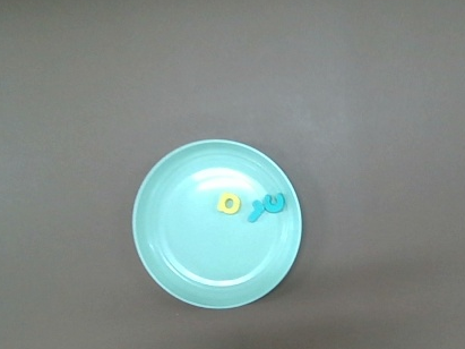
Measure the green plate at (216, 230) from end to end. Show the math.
Actual span ≈ 19.7 cm
Opposite edges: (132, 223), (301, 223)
Apparent span = 301 - 132 = 169 px
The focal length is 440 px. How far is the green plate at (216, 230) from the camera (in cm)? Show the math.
Depth = focal length · actual span / apparent span = 440 · 19.7 / 169 = 51.3 cm
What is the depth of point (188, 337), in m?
0.551
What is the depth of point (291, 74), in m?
0.516
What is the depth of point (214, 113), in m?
0.524
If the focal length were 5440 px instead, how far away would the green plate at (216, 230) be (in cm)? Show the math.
Depth = focal length · actual span / apparent span = 5440 · 19.7 / 169 = 634.1 cm
